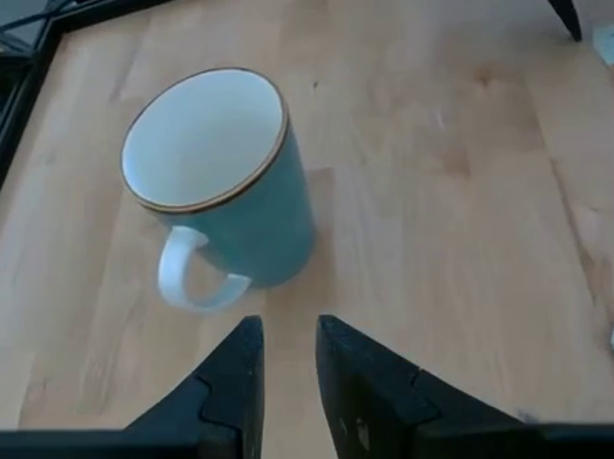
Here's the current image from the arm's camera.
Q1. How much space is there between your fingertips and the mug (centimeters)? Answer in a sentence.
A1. The gap is 12.8 centimetres.

